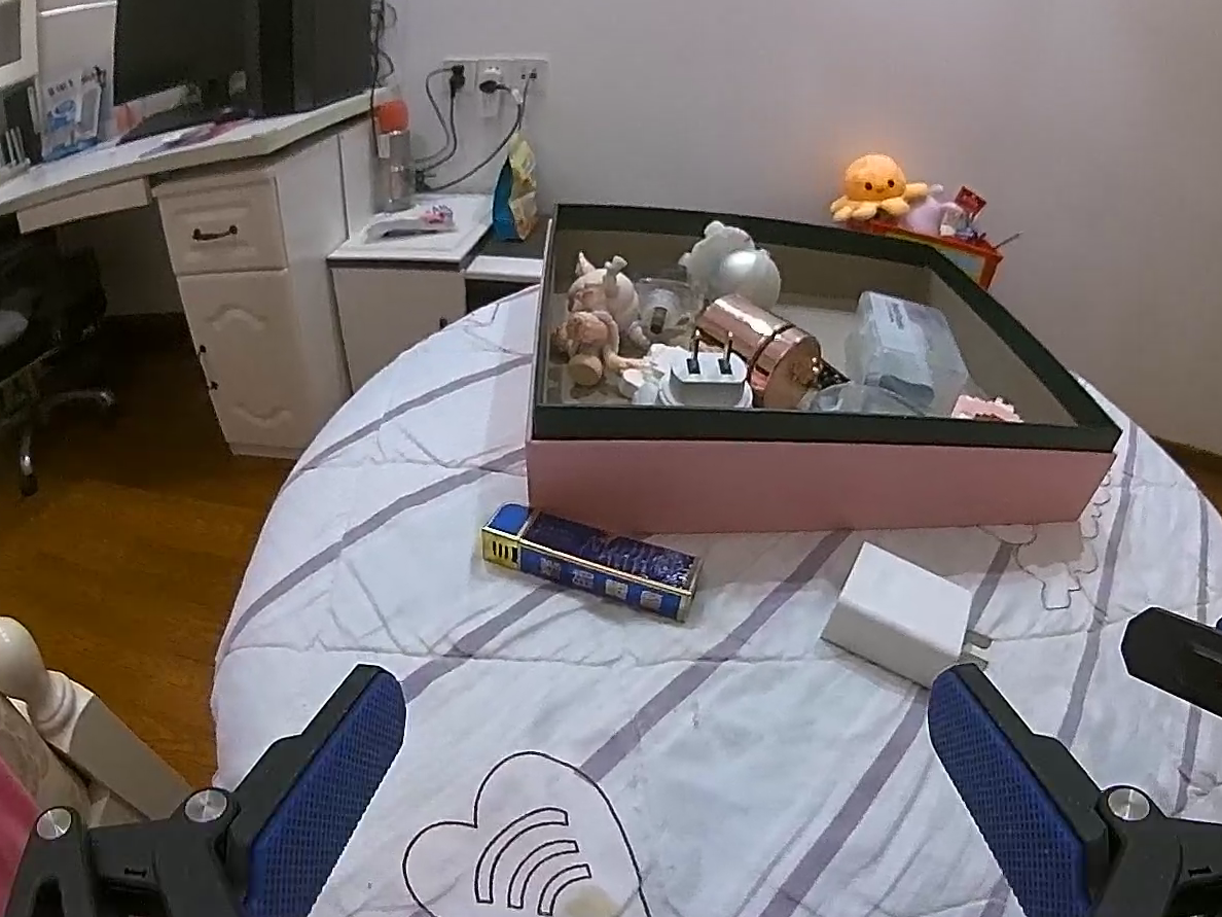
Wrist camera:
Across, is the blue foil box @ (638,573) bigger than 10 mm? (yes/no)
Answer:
yes
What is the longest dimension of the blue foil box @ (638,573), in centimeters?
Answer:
about 7.9 cm
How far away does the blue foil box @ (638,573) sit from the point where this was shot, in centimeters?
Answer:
about 21.8 cm
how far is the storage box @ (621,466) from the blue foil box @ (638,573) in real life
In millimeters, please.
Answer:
about 39 mm
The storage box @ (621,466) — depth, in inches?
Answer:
about 9.0 in
